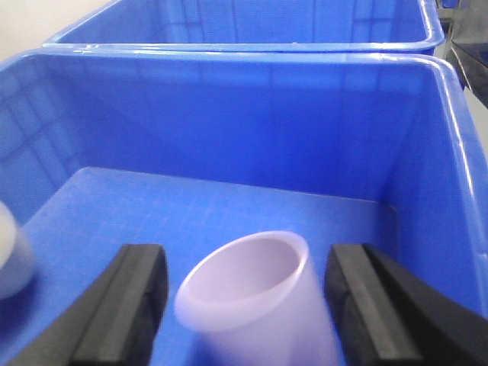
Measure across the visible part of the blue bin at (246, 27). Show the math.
Physical size: about 41.6 cm
Endpoints: (68, 27), (441, 27)
Size in pixels = 441 - 68 = 373 px
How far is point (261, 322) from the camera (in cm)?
20.9
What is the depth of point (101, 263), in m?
0.38
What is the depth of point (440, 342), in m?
0.07
